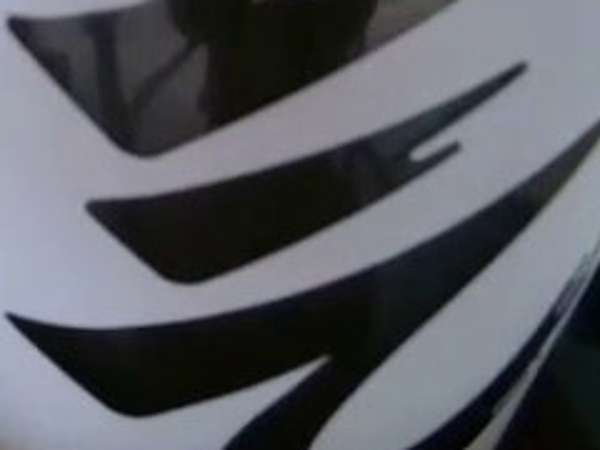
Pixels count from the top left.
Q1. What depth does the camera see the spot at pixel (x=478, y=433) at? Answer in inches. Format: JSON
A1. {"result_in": 3.2}

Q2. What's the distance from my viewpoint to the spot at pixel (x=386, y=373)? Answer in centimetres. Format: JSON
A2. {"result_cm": 6.9}

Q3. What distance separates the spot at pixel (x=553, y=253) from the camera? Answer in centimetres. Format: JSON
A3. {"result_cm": 6.9}

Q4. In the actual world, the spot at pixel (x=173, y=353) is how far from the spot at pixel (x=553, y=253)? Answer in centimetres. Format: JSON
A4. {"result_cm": 3.1}

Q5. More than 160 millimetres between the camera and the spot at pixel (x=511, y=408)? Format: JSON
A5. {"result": false}

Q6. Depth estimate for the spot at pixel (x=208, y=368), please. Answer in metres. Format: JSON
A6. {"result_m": 0.065}

